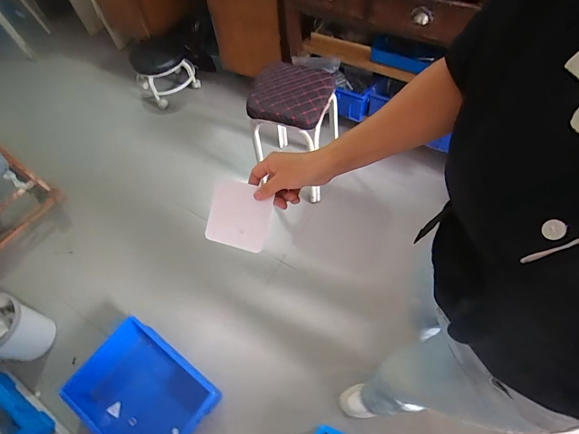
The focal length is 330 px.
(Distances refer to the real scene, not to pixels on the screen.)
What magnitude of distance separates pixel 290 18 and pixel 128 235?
1180 millimetres

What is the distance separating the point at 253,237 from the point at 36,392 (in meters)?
1.241

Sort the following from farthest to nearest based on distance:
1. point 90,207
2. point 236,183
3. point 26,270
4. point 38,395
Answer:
point 90,207, point 26,270, point 38,395, point 236,183

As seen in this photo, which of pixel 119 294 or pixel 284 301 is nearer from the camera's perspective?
pixel 284 301

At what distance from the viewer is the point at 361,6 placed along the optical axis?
119.2cm

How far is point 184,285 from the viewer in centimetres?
158.9

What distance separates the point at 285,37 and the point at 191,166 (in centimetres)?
72.5

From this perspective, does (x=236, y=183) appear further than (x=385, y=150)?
Yes

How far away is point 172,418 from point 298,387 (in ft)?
1.463

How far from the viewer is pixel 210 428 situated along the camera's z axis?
42.34 inches

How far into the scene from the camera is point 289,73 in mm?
1237

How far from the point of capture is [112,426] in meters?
1.074

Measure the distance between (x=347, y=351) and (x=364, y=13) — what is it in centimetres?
122.4

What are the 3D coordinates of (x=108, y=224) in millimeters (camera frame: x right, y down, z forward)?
(-832, 35, 1534)

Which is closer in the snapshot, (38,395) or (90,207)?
(38,395)

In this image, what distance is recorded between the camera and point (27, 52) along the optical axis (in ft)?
6.254

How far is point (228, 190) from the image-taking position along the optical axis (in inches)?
18.69

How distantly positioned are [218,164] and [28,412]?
1.176 metres

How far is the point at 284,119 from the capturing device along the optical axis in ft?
3.785

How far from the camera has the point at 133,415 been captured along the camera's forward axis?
1119 millimetres

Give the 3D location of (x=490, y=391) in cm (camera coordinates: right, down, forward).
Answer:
(26.9, 23.4, 44.6)

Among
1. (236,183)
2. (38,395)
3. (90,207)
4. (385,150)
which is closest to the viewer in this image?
(385,150)

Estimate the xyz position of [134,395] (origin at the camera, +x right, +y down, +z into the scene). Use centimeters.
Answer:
(-54.2, 62.5, 116.4)
